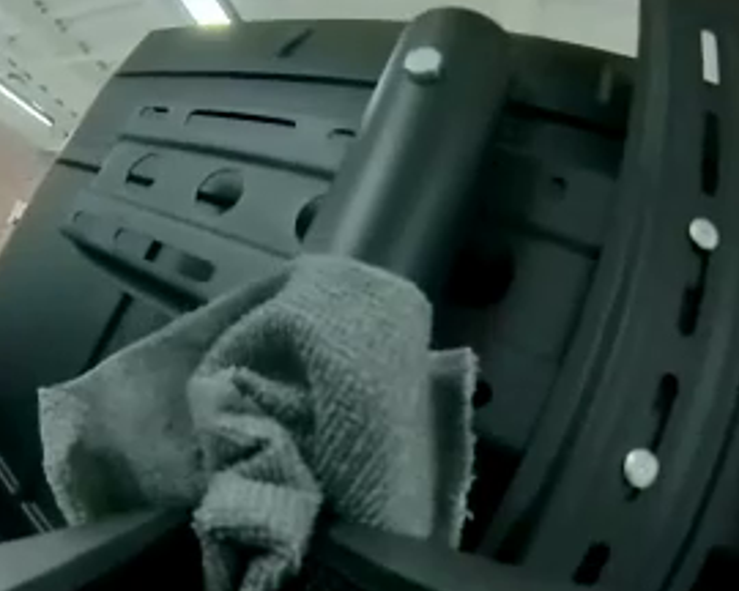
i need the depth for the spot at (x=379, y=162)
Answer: 13.8 cm
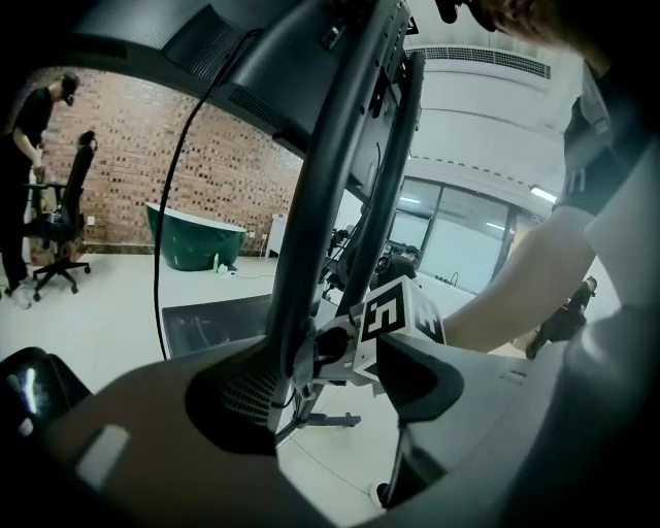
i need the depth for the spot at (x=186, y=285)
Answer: 122.3 cm
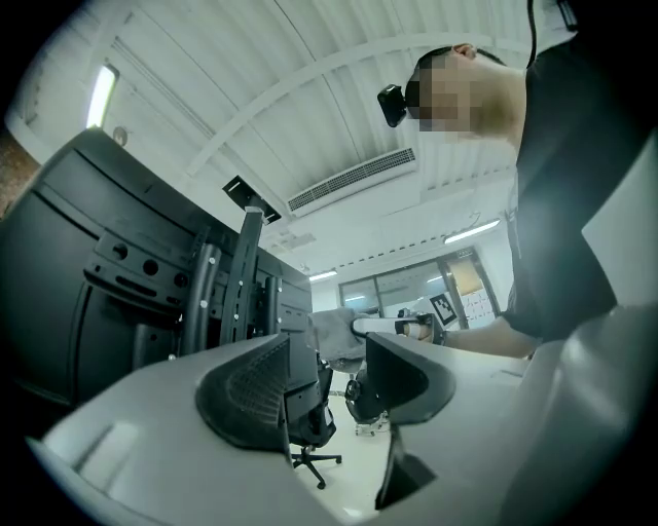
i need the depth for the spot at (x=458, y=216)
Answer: 249.2 cm
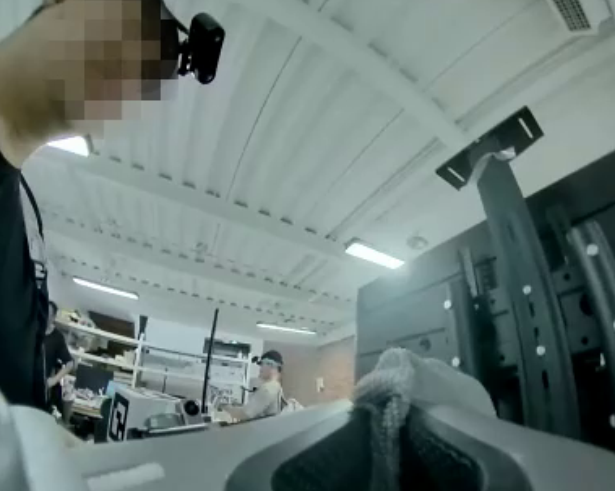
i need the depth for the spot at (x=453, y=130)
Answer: 131.9 cm
